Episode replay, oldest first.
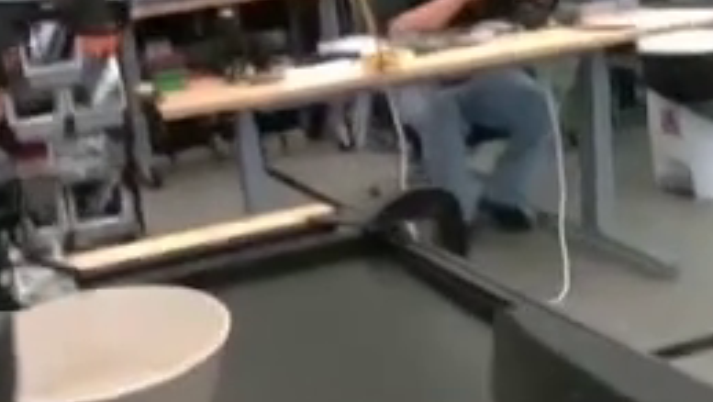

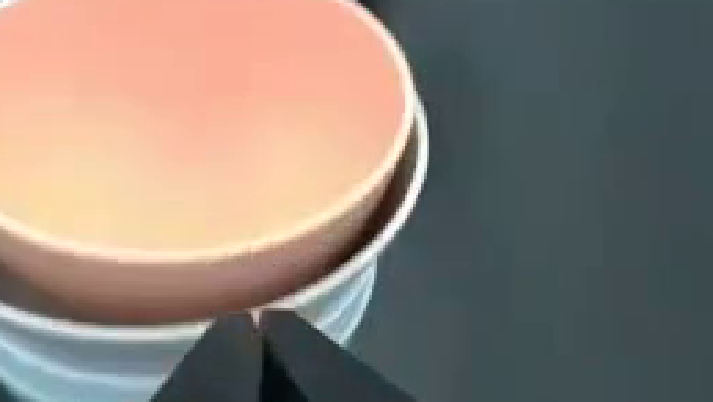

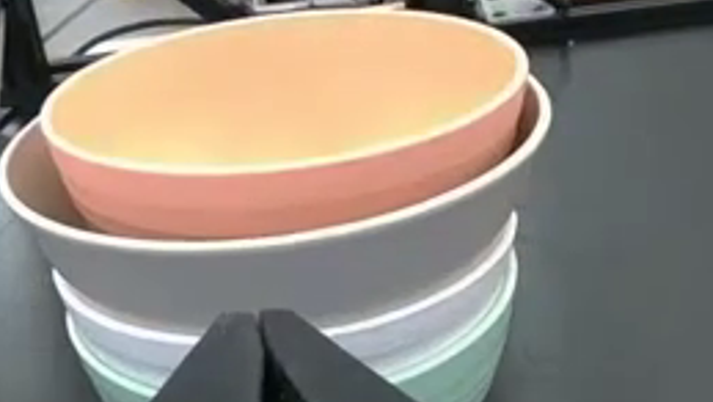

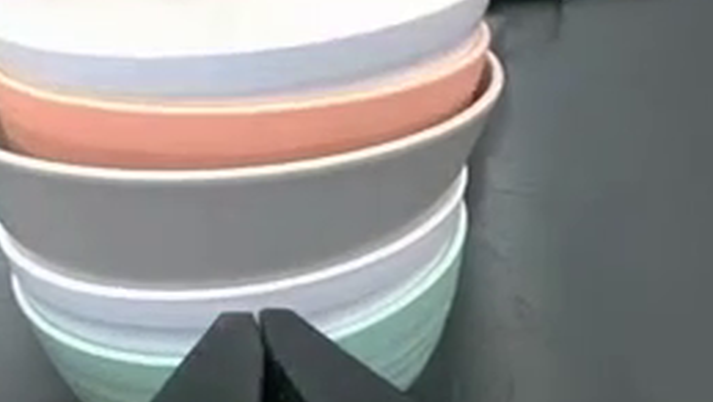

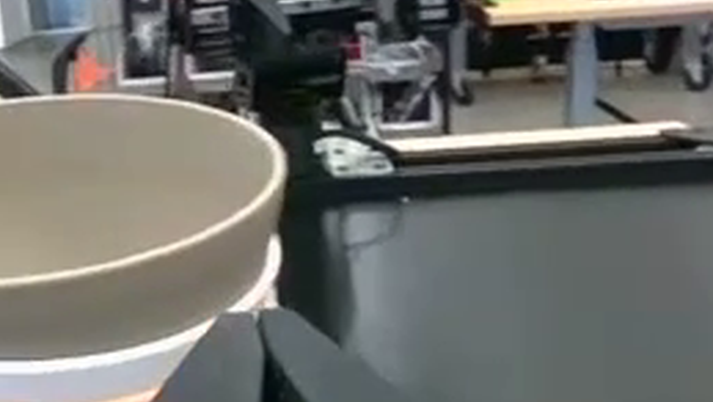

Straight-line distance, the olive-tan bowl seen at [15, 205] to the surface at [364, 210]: 0.44 m.
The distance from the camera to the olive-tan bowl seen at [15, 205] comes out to 0.30 m.
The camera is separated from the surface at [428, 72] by 2.42 m.
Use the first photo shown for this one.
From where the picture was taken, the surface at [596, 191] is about 3.23 m away.
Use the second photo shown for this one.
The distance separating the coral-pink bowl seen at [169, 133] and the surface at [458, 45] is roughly 0.24 m.
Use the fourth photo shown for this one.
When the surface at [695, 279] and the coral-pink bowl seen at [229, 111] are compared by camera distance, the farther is the surface at [695, 279].
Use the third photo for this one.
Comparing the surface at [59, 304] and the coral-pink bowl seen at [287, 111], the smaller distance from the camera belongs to the coral-pink bowl seen at [287, 111].
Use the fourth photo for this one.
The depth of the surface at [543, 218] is 0.42 m.
